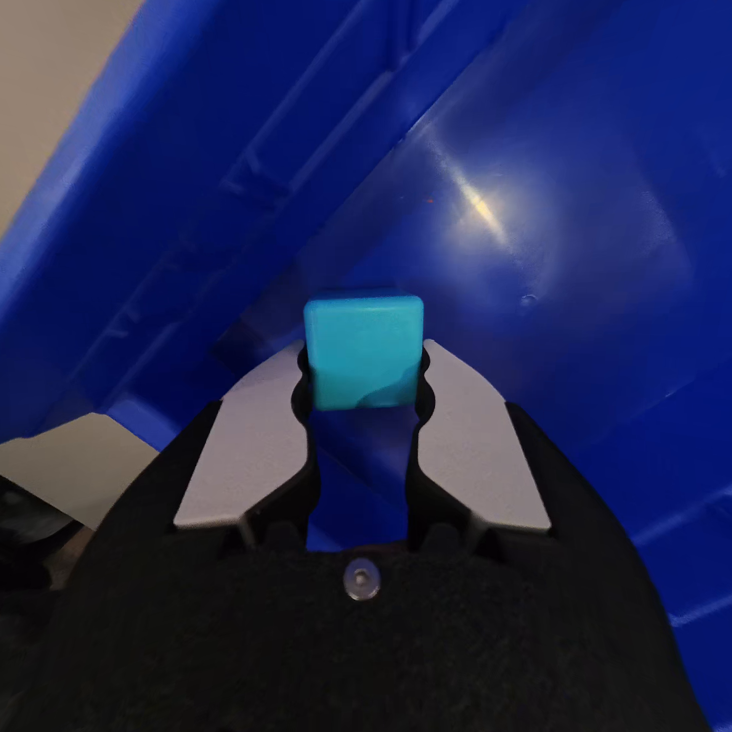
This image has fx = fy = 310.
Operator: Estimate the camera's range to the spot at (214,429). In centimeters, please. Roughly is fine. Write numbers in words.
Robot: eight centimetres
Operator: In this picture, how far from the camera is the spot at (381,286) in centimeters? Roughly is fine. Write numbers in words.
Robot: fourteen centimetres
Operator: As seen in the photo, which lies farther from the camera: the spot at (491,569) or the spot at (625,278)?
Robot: the spot at (625,278)
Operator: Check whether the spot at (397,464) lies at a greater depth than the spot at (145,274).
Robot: yes
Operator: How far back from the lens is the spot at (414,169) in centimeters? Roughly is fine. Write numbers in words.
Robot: thirteen centimetres
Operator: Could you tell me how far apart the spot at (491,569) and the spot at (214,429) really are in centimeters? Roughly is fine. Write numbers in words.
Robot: seven centimetres
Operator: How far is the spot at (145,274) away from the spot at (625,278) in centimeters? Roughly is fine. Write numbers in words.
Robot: nineteen centimetres
